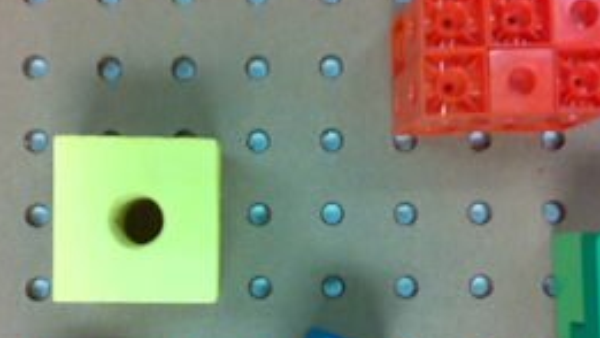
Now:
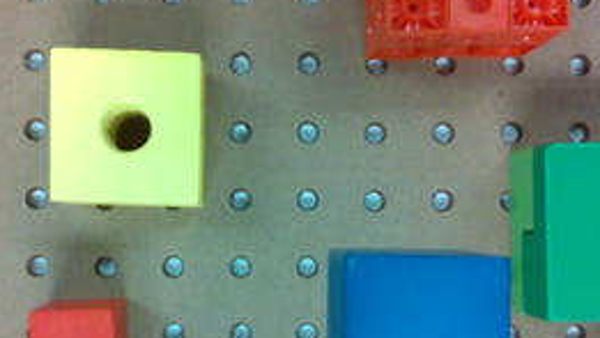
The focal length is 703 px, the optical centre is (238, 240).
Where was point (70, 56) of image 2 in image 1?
[75, 144]
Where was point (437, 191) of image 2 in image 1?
[475, 276]
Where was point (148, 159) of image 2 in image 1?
[160, 254]
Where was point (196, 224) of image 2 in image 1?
[212, 314]
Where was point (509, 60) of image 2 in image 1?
[548, 134]
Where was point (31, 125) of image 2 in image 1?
[32, 210]
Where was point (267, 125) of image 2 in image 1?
[288, 206]
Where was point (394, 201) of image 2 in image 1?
[427, 287]
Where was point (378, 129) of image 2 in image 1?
[408, 210]
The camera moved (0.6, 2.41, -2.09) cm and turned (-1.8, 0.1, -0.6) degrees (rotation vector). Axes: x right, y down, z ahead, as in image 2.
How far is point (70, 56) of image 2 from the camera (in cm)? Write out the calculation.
In image 1: (75, 144)
Lens distortion: small
With the camera's turn undone = (75, 144) rotated by (1.8, -0.1, 0.6) degrees = (74, 120)
Parallax in y = 120 - 56 = 64 px
Pixels from centre = 120 - 240 = -120 px
Depth = (focal length · move down - pixels from centre · move ahead) / parallax = (703 · 2.41 - (-120) · (-2.09)) / 64 = (1694.23 - 250.8) / 64 = 1443.43 / 64 = 22.6 cm
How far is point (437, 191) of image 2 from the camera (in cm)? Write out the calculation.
In image 1: (475, 276)
Lens distortion: small
With the camera's turn undone = (475, 276) rotated by (1.8, -0.1, 0.6) degrees = (473, 256)
Parallax in y = 256 - 191 = 65 px
Pixels from centre = 256 - 240 = 16 px
Depth = (focal length · move down - pixels from centre · move ahead) / parallax = (703 · 2.41 - 16 · (-2.09)) / 65 = (1694.23 - (-33.44)) / 65 = 1727.67 / 65 = 26.6 cm
